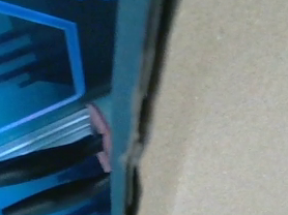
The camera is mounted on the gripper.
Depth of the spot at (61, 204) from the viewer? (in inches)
Its depth is about 15 in.
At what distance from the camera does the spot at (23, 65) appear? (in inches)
Its depth is about 24 in.
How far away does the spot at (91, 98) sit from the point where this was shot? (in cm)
The spot at (91, 98) sits about 82 cm away.
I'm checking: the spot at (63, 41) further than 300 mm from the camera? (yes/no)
Yes.
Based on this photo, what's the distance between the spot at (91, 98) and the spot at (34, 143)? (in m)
About 0.15 m apart.
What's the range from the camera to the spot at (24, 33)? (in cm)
Its depth is about 56 cm.
